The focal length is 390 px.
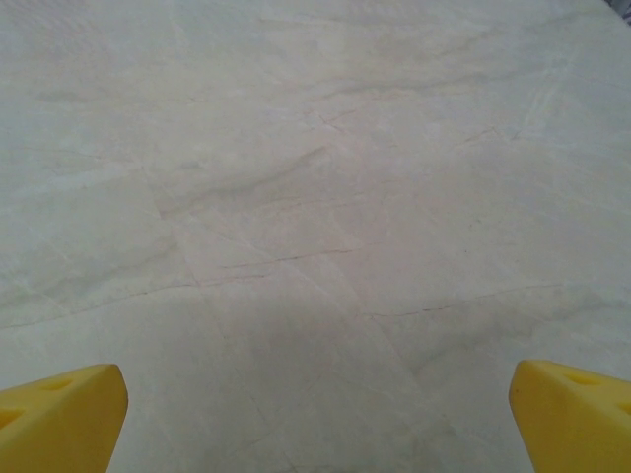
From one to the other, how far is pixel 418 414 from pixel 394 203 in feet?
0.328

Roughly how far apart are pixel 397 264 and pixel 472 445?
0.249ft

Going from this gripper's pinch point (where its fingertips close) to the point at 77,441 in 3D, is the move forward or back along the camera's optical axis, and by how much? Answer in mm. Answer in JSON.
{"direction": "back", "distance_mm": 17}

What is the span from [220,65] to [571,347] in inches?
10.44

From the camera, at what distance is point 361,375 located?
148mm

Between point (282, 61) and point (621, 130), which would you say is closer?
point (621, 130)

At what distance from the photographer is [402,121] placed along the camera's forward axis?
23.5 cm

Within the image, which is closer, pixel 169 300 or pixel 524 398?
pixel 524 398

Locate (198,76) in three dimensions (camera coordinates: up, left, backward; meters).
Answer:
(0.111, 0.077, -0.265)

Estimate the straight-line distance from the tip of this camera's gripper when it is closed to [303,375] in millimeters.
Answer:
59

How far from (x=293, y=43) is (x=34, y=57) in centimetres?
19.1

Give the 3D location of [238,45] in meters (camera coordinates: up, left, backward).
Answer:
(0.144, 0.054, -0.288)

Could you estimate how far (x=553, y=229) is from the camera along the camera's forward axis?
18.7 centimetres

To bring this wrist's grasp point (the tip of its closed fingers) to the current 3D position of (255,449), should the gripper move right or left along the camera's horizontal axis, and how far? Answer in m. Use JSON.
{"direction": "left", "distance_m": 0.021}

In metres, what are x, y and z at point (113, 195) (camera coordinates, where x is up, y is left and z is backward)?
(0.022, 0.104, -0.203)

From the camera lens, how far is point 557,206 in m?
0.195

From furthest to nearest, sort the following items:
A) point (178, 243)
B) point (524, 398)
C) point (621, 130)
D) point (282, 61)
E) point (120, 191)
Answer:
point (282, 61) → point (621, 130) → point (120, 191) → point (178, 243) → point (524, 398)

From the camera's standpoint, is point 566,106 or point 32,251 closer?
point 32,251

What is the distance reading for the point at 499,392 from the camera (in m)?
0.144

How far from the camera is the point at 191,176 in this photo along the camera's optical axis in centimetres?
21.1

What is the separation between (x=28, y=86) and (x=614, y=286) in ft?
1.188

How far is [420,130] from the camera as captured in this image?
9.06 inches

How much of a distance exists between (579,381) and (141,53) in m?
0.320

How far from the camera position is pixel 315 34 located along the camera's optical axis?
296 mm

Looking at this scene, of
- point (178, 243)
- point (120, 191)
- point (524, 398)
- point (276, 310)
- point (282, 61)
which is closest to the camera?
point (524, 398)

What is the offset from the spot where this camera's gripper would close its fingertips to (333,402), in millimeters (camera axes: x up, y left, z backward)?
(-26, -7, -50)

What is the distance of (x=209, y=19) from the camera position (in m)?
0.313
